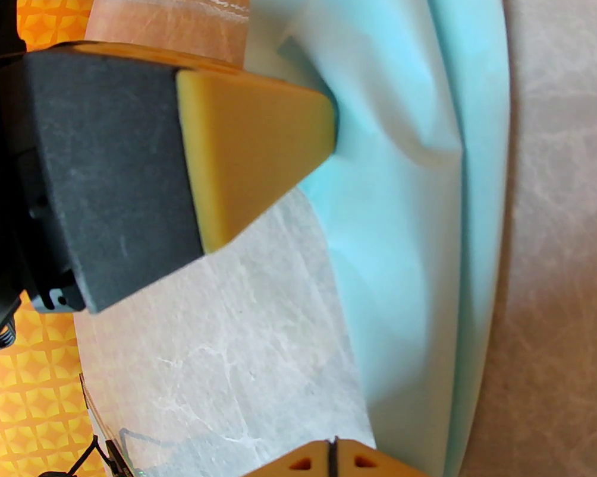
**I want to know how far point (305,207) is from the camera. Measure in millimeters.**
Approximately 113 millimeters.

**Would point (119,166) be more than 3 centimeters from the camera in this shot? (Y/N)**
Y

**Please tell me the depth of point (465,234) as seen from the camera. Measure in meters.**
Around 0.073 meters.

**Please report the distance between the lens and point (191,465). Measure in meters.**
Somewhere near 0.208 meters.

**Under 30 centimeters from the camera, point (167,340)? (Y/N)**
Y

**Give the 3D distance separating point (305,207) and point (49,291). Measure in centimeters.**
I get 7.4 centimeters.

